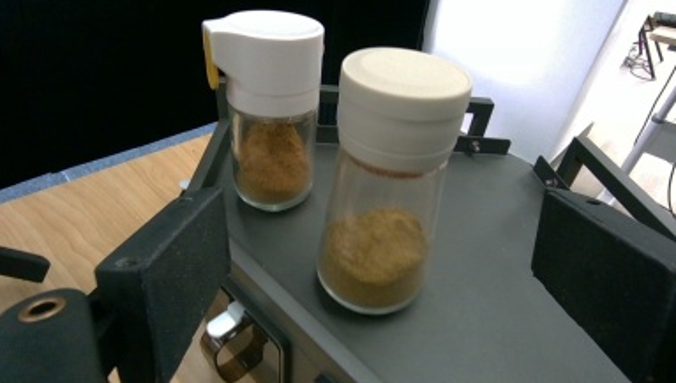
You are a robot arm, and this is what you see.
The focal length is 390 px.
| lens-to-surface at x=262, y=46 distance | 18.9 centimetres |
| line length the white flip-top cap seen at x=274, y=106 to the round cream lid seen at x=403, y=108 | 9.5 centimetres |
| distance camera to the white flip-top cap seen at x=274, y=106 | 20.8 centimetres |
